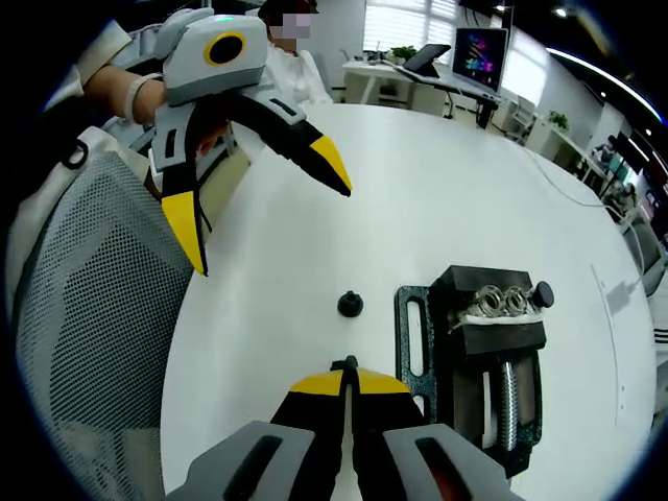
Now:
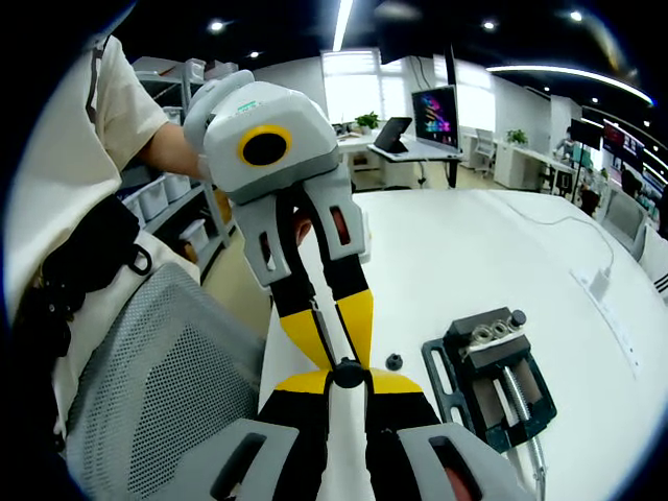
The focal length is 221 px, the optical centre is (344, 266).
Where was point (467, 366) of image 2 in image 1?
[454, 344]
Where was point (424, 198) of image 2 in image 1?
[445, 127]
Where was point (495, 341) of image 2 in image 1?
[504, 319]
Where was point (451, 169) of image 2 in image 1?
[483, 113]
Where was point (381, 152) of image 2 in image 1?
[408, 73]
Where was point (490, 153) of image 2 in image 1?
[526, 124]
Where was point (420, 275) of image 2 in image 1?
[420, 197]
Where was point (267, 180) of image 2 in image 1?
moved
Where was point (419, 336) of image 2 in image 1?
[395, 275]
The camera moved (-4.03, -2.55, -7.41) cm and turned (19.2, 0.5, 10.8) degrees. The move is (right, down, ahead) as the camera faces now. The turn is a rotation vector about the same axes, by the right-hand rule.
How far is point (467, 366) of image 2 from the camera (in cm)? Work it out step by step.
Same point in image 1: (454, 344)
Lens distortion: too large to triangulate
Depth: about 17.4 cm
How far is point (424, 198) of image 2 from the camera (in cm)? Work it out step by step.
Same point in image 1: (445, 127)
Lens distortion: too large to triangulate
Depth: about 57.5 cm
